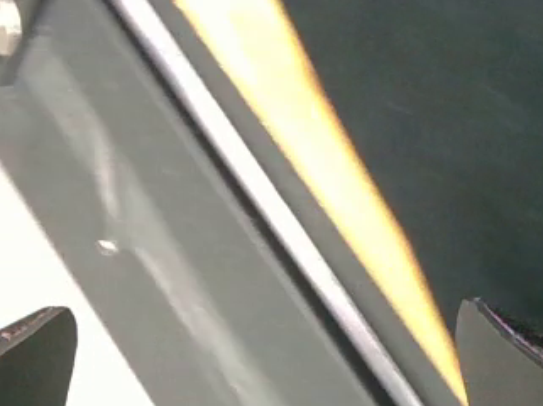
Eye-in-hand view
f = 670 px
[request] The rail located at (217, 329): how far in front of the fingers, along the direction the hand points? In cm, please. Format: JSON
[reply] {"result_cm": 5.8}
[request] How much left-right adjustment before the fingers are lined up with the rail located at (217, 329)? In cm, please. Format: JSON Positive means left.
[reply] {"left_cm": 2.2}
